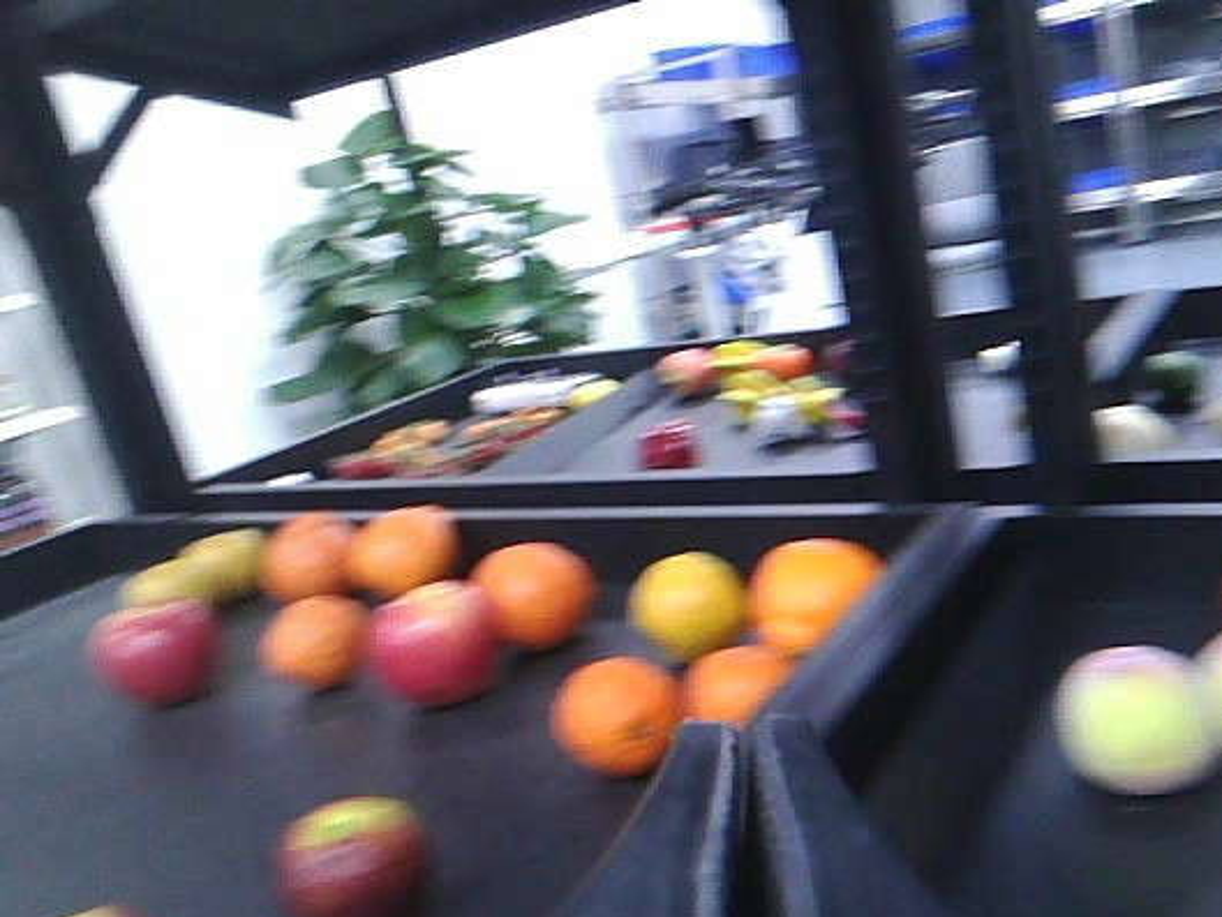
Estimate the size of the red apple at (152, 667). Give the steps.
True size ~ 8.2 cm
Edges: (152, 606), (152, 703)
Size in the image = 703 - 606 = 97 px
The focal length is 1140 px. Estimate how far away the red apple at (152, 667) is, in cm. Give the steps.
Depth = focal length * true size / size in the image = 1140 * 8.2 / 97 = 96.4 cm
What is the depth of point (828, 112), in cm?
84.7
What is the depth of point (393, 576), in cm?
109.3
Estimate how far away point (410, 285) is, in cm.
282.5
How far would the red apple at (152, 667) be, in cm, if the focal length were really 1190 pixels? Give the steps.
Depth = focal length * true size / size in the image = 1190 * 8.2 / 97 = 100.6 cm
